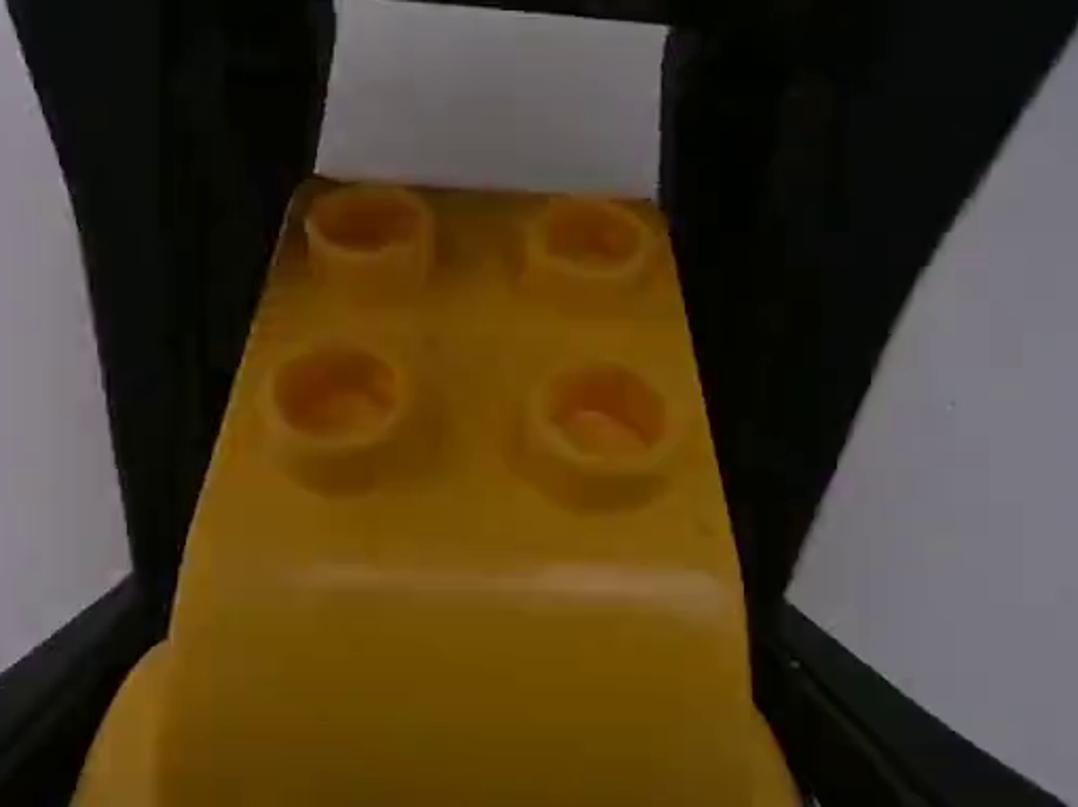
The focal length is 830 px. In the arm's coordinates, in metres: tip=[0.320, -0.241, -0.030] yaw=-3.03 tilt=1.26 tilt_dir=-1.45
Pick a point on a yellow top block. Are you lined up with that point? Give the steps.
Yellow top block: at (463, 594)
Where the gripper would land if lowered straight down: (436, 607)
Offset right in the picture ≈ 0.003 m
Offset up in the picture ≈ -0.020 m
Picture right, in the arm's axes = (cos(yaw), sin(yaw)) = (cos(-3.03), sin(-3.03)) = (-0.994, -0.111)
Picture up, in the arm's axes = (-sin(yaw), cos(yaw)) = (0.111, -0.994)
Move = offset right × picture right + offset up × picture up = 0.003 × (-0.994, -0.111) + (-0.020) × (0.111, -0.994) = (-0.005, 0.020) m
Goal = tip + move = (0.320, -0.241) + (-0.005, 0.020) = (0.315, -0.221) m
Length of the move = √((-0.005)² + 0.020²) = 0.021 m
Lined up (within 0.02 m)? 0.021 ≥ 0.02, so no
